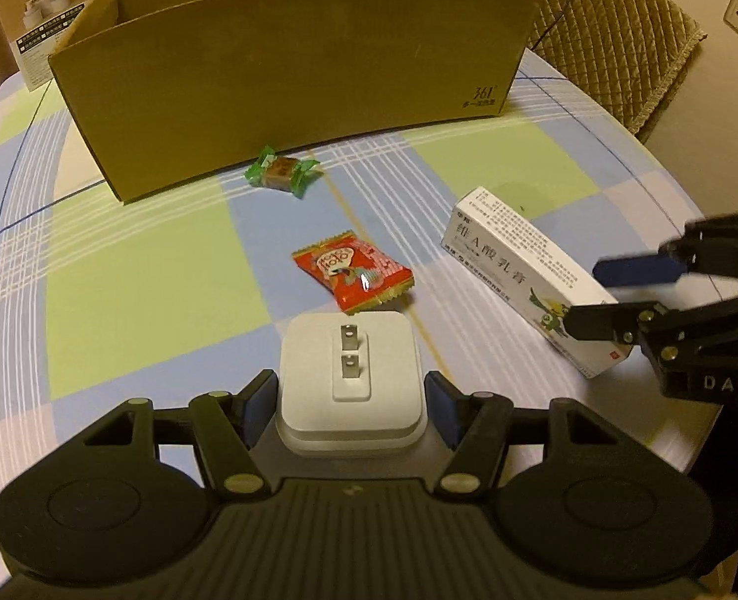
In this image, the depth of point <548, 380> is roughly 19cm.
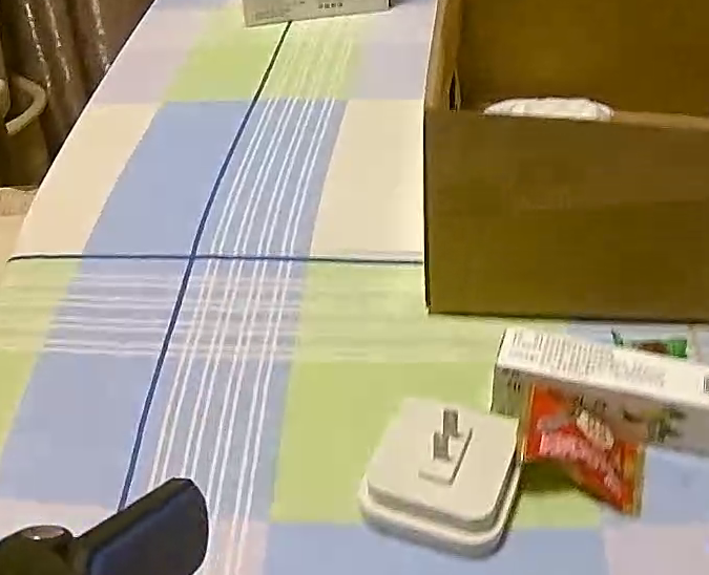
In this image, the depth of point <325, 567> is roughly 33cm.
